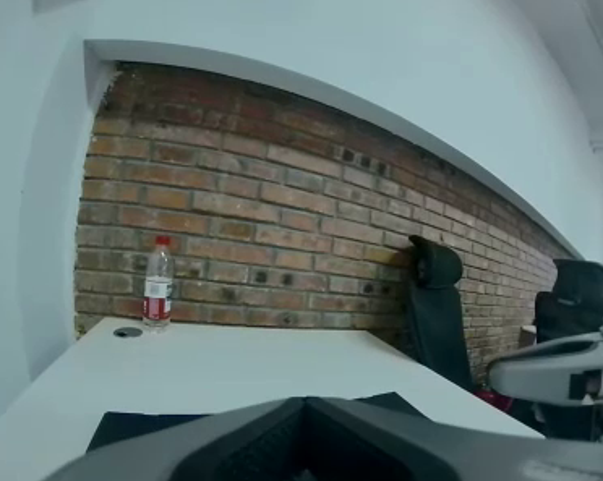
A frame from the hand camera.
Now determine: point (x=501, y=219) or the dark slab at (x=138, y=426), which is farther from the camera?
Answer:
Point (x=501, y=219)
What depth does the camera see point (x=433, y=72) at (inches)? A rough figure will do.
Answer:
28 in
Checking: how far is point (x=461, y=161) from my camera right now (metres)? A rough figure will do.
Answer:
0.84 m
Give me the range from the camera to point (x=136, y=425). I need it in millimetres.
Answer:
195 mm
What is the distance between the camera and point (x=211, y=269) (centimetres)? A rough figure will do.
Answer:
62 cm
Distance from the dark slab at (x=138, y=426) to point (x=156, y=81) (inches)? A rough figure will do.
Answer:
31 in
